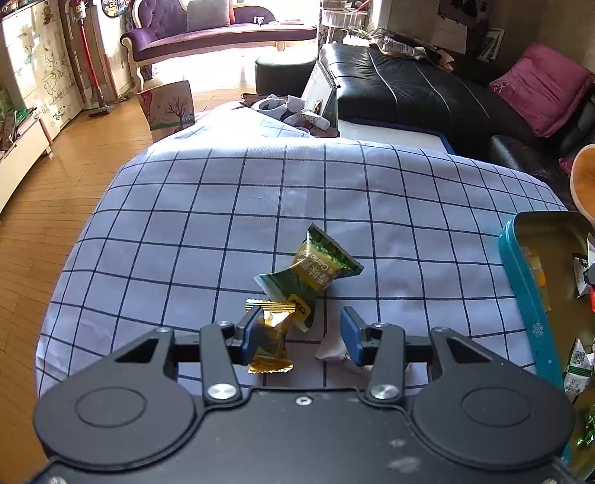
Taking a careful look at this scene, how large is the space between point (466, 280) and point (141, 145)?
1.698 meters

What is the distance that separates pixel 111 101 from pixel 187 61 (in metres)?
0.823

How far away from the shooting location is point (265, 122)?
1.612 feet

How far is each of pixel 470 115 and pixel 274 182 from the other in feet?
3.779

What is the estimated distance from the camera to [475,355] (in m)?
0.072

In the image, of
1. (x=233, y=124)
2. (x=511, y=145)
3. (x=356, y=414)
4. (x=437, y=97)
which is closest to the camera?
(x=356, y=414)

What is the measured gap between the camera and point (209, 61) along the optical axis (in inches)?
82.57

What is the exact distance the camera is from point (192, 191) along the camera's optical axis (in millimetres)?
256

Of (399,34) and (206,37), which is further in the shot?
(206,37)

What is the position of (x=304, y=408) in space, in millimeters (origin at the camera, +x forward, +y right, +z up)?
(55, 0, -37)

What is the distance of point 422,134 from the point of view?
0.954 meters

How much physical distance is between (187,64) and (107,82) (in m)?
0.818

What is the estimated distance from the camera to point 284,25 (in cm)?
175.2

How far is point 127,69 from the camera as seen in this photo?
174.7cm

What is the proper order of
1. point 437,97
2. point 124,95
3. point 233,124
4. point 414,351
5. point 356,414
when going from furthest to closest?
point 124,95
point 437,97
point 233,124
point 414,351
point 356,414

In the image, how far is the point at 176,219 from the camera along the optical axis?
0.780 ft

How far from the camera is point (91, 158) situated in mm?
1293

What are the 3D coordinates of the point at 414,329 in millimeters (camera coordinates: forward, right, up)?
(198, 84, -66)

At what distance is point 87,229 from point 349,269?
26.9 centimetres

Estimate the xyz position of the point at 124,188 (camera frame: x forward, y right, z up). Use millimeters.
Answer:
(257, -202, 63)

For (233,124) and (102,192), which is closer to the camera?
(233,124)

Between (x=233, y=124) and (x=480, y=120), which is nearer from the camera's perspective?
(x=233, y=124)

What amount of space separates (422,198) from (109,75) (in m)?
2.559
